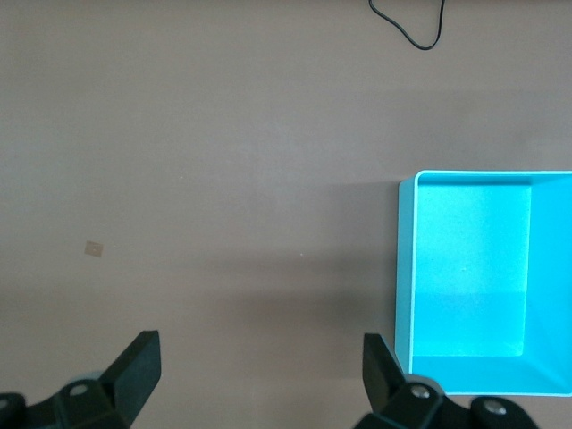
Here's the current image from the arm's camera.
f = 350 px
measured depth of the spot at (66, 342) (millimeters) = 598
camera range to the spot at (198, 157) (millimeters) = 576
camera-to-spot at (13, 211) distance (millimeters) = 585
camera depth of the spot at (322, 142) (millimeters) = 572
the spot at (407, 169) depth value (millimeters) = 573
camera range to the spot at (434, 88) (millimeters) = 565
